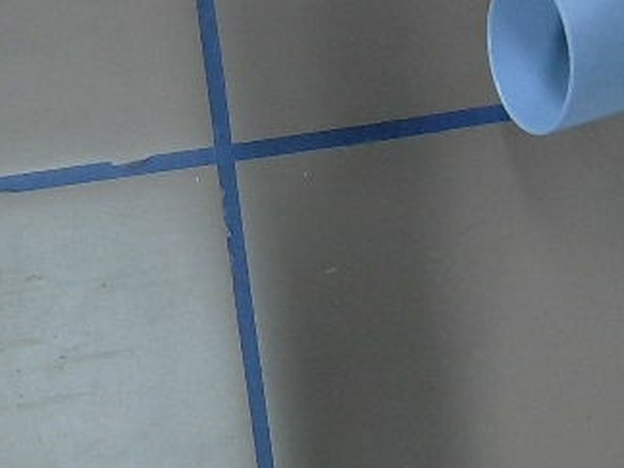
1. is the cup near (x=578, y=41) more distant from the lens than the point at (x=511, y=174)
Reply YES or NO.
NO.
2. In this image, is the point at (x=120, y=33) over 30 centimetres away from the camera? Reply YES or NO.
YES.
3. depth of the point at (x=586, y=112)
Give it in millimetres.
440
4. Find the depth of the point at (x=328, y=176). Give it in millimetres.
507
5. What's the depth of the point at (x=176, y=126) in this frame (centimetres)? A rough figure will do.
49
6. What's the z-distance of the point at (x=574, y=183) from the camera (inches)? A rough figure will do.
21
